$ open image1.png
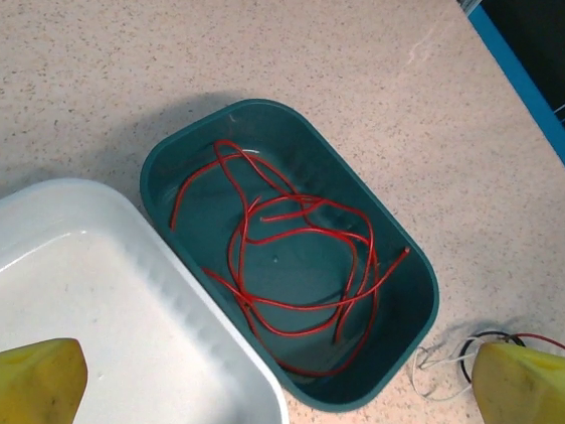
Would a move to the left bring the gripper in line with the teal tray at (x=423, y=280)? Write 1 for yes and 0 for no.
0
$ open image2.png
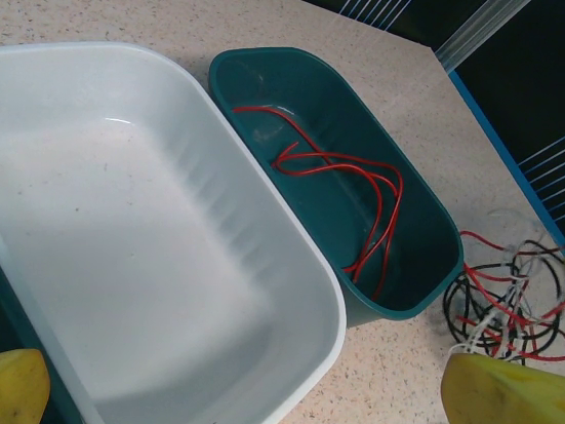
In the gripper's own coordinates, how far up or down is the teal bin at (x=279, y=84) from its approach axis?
Up by 2.0 cm.
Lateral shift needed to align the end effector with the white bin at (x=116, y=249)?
Left by 8.3 cm.
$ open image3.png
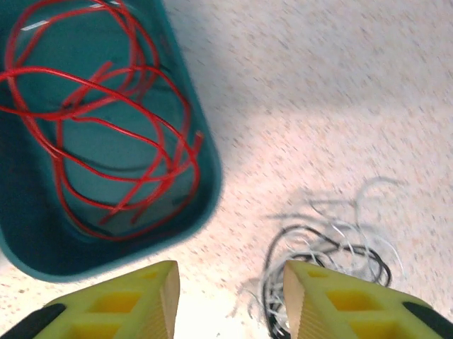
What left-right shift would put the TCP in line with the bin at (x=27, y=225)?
Left by 15.6 cm.
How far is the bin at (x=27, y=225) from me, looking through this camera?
21.2 cm.
